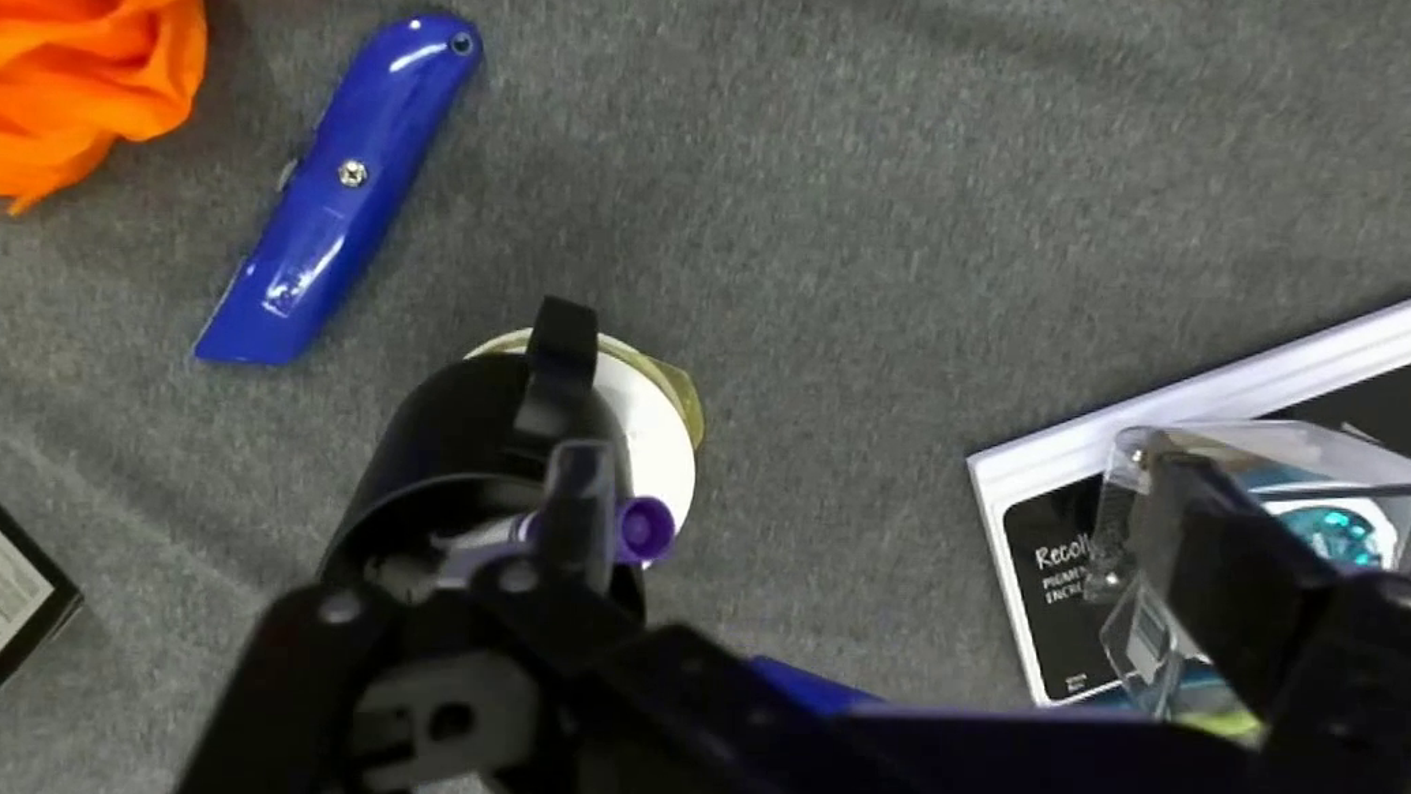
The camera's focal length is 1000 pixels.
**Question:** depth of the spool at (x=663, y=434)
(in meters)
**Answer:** 0.350 meters

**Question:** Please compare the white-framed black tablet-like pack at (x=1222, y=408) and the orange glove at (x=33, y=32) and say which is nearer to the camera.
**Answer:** The orange glove

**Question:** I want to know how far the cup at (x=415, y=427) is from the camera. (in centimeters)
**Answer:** 27.0 centimeters

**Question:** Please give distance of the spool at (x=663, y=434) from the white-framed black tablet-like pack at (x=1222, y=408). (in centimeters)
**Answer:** 22.4 centimeters

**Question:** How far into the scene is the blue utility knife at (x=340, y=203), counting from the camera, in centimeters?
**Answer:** 32.1 centimeters

